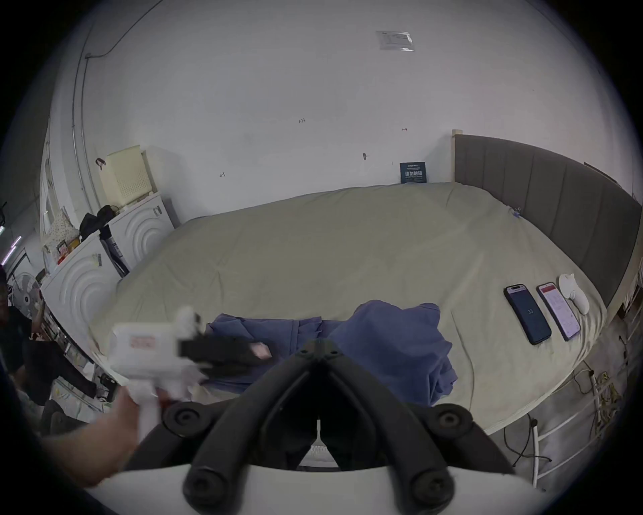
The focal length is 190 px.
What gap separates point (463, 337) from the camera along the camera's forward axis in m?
0.25

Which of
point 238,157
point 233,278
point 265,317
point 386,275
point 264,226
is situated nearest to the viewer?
point 265,317

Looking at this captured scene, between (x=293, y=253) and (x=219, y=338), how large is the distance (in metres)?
0.38

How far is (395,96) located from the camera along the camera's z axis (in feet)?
2.64

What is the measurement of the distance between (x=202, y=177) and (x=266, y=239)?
1.02 meters

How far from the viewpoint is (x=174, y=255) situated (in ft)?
2.47

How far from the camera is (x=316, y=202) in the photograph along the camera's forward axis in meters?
0.96

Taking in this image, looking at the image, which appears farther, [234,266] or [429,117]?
[429,117]

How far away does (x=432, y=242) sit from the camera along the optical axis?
0.47 meters

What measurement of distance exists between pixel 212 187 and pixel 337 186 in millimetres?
930

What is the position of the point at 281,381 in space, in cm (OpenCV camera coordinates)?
(-1.6, 4.9, 6.5)

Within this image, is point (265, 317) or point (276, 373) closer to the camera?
point (276, 373)

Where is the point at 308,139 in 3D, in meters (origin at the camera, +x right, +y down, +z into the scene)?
(-0.079, -0.719, 1.012)

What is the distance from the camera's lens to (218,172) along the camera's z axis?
1.16 meters

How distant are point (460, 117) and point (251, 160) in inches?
56.14

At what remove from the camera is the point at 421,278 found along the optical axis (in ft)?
1.24

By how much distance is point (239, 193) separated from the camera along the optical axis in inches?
48.65

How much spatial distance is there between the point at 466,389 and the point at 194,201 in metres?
1.80

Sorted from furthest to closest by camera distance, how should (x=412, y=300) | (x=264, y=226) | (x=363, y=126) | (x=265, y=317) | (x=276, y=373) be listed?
(x=363, y=126) > (x=264, y=226) > (x=265, y=317) > (x=412, y=300) > (x=276, y=373)

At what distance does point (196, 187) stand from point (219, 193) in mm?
231

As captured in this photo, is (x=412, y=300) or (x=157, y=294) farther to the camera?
(x=157, y=294)

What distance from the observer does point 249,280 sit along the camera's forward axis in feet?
1.59

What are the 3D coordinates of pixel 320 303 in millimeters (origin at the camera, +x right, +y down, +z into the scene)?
(-1, 93, 381)
